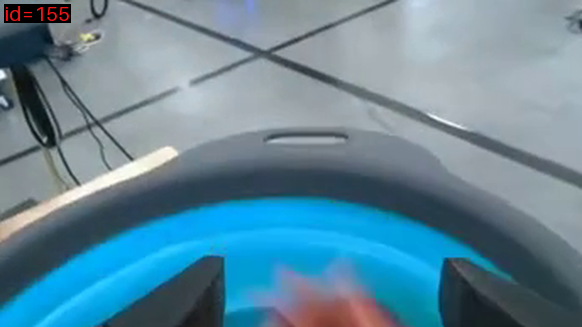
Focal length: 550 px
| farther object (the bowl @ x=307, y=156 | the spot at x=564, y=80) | spot at x=564, y=80 |
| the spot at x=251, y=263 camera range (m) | 0.21 |
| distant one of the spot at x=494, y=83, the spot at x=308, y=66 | spot at x=308, y=66 |
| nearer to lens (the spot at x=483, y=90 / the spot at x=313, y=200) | spot at x=313, y=200 |
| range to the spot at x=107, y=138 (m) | 2.53 |
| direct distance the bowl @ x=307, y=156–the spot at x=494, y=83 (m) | 2.38 |
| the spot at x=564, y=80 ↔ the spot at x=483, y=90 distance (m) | 0.33 |
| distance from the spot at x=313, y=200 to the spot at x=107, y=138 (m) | 2.48 |
